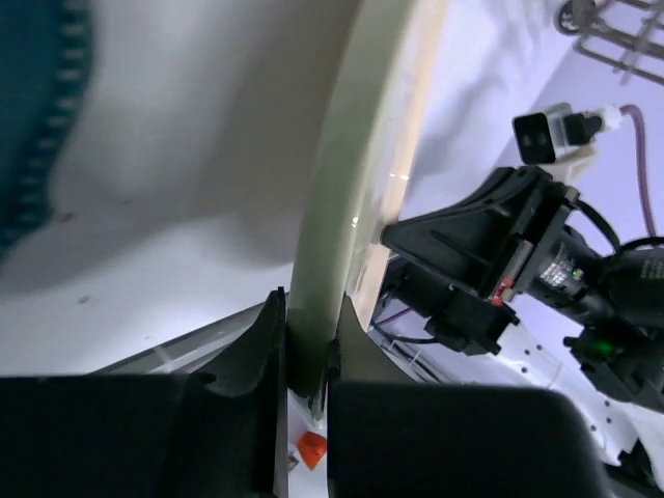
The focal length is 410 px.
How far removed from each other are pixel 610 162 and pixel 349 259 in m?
0.736

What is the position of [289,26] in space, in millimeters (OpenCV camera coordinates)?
(-14, -80, 142)

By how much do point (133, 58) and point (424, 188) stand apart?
0.361m

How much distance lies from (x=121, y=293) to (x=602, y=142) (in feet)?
2.475

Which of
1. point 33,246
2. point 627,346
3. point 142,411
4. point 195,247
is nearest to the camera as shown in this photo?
point 142,411

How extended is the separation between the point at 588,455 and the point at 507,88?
0.509 meters

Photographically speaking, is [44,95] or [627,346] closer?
[44,95]

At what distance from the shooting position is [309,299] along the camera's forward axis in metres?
0.101

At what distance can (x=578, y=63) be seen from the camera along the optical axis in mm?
656

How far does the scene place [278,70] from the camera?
0.151 meters

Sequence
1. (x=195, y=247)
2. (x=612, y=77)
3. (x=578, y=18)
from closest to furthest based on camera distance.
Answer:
1. (x=195, y=247)
2. (x=578, y=18)
3. (x=612, y=77)

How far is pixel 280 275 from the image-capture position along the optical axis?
0.268m

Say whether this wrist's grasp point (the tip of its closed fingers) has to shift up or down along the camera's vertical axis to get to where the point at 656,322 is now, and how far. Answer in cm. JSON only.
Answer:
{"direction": "down", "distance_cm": 2.9}

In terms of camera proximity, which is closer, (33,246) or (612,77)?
(33,246)

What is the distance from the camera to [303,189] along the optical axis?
0.729ft

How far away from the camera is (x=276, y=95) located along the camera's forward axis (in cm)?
15.9

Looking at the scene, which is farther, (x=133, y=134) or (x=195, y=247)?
(x=195, y=247)

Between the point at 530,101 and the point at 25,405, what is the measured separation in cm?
71.8

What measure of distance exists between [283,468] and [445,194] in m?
0.483

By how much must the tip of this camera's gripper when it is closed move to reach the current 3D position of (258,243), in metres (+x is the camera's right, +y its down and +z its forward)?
(-0.033, -0.022, 0.069)

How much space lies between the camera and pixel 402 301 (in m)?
0.564

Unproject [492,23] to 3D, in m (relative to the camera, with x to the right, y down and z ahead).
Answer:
(0.120, -0.170, 0.299)

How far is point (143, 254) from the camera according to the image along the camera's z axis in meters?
0.154

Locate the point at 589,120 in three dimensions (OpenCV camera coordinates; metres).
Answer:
(0.183, -0.093, 0.284)

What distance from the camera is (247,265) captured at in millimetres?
224

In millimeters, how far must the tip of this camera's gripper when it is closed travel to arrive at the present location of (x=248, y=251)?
78

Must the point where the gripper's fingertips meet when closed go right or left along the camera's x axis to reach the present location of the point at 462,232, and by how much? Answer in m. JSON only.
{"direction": "right", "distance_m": 0.099}
